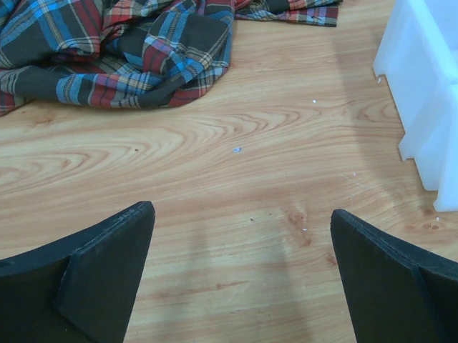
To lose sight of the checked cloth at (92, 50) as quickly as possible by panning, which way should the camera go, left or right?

right

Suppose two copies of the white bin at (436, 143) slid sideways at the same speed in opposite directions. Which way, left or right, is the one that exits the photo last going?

left

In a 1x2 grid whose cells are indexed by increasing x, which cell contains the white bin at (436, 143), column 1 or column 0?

column 1

